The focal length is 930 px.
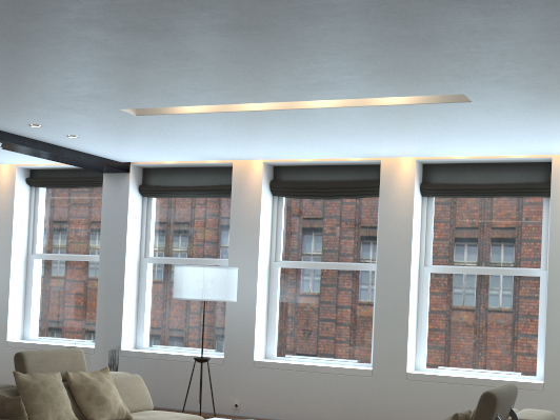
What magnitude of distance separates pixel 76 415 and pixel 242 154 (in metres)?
4.09

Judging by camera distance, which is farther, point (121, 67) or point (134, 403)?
point (134, 403)

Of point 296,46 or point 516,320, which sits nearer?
point 296,46

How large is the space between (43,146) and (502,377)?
556 centimetres

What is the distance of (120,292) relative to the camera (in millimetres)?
11637

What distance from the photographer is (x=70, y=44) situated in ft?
19.8

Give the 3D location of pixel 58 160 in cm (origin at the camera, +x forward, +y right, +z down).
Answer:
(1089, -257, -57)

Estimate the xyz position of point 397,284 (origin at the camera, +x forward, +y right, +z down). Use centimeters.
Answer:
(1021, 129, 82)

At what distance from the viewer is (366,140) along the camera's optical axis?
30.0 ft

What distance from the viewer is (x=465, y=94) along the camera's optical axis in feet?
22.7

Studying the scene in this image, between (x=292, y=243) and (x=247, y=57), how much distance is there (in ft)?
17.1

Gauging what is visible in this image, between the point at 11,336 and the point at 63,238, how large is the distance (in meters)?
1.48

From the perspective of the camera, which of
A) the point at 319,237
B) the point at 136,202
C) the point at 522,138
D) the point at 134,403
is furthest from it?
the point at 136,202

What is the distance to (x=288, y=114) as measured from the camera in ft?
26.2

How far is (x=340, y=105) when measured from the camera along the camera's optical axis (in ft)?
25.0

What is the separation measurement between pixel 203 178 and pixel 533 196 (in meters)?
4.01

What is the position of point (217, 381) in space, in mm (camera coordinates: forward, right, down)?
(10968, -743, 2035)

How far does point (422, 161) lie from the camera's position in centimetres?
1036

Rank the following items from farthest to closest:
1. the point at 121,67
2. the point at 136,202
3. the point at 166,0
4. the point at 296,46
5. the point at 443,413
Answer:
the point at 136,202 → the point at 443,413 → the point at 121,67 → the point at 296,46 → the point at 166,0

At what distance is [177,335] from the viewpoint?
11.6 metres

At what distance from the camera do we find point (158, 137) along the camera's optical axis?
31.3 ft

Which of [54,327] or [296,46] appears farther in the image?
[54,327]

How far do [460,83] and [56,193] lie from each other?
7.42 meters
